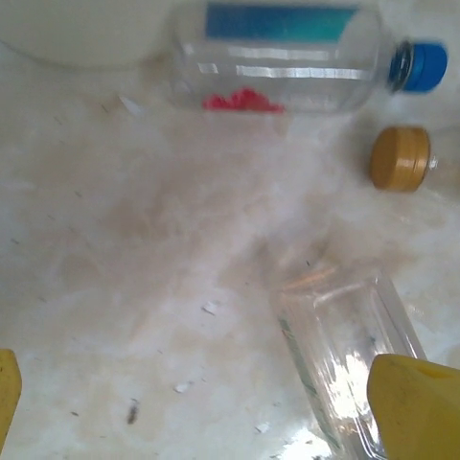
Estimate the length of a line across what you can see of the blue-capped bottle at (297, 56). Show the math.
Actual size ≈ 16.1 cm
Edges: (175, 55), (447, 59)
Size in the image = √((447 - 175)² + (59 - 55)²) = 272 px
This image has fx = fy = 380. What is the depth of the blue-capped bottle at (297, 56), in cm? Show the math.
Depth = focal length · actual size / size in the image = 380 · 16.1 / 272 = 22.5 cm
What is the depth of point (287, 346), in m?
0.230
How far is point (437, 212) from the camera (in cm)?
24.6
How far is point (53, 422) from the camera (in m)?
0.226
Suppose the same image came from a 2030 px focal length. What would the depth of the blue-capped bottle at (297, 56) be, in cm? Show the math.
Depth = focal length · actual size / size in the image = 2030 · 16.1 / 272 = 120.2 cm
